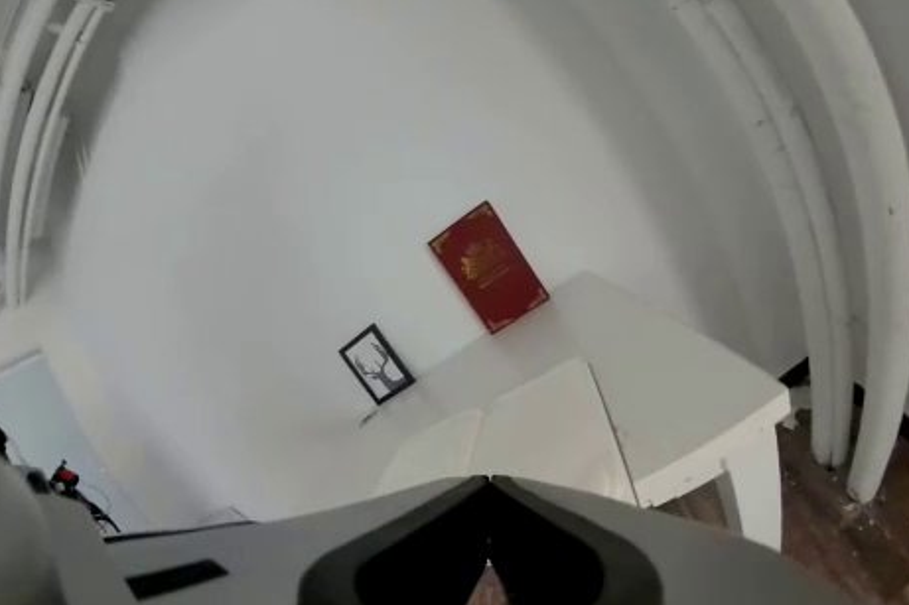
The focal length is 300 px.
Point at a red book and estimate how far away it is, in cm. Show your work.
Location: (478, 251)
Opposite edges: (460, 287), (517, 249)
Span in the image = √((517 - 460)² + (287 - 249)²) = 69 px
True span ≈ 16.1 cm
Depth = focal length · true span / span in the image = 300 · 16.1 / 69 = 70.0 cm
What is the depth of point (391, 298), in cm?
75.5
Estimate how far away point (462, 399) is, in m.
0.494
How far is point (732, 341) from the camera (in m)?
0.726
